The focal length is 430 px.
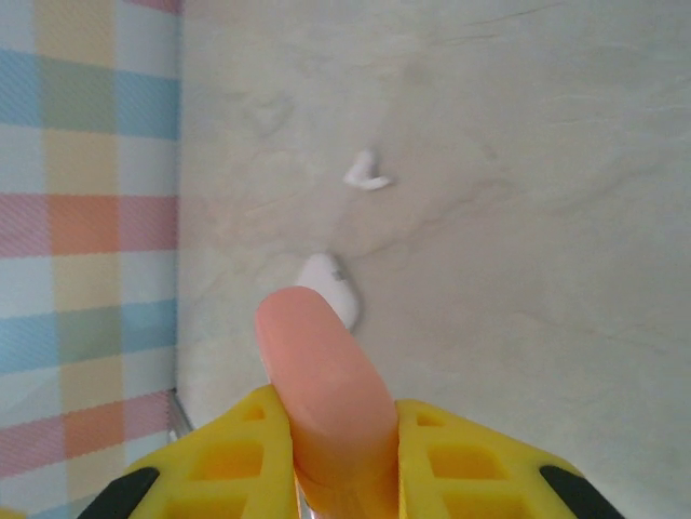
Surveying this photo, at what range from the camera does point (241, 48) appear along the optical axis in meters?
0.410

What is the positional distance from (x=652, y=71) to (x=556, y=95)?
0.108ft

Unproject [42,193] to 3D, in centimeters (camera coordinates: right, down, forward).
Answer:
(-40.3, -9.2, 56.9)

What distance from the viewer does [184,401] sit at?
67.7 cm

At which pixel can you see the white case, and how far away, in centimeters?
(333, 290), 27.9 centimeters

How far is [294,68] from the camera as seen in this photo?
1.088 ft

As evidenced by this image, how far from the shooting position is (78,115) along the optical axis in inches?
22.41

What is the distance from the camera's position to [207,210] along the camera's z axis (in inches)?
20.43

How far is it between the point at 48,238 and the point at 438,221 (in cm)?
58.6

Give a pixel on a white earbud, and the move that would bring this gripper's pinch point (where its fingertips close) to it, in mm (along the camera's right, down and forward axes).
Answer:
[366,173], offset (14, -88, 164)

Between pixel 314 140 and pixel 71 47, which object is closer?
pixel 314 140

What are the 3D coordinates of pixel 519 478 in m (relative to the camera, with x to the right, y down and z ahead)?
(0.026, 0.031, 0.061)

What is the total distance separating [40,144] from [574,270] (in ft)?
2.107

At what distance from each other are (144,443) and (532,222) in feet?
2.632

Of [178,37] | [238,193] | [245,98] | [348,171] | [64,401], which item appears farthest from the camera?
[64,401]

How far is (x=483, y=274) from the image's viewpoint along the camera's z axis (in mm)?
204

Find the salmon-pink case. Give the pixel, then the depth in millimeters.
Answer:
[320,362], 85 millimeters

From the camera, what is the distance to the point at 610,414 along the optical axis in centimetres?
16.1

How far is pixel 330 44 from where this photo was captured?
0.954 ft

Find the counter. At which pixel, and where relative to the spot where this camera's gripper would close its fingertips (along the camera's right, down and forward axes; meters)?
(541, 215), offset (0.083, -0.054, 0.086)

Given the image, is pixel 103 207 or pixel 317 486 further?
pixel 103 207
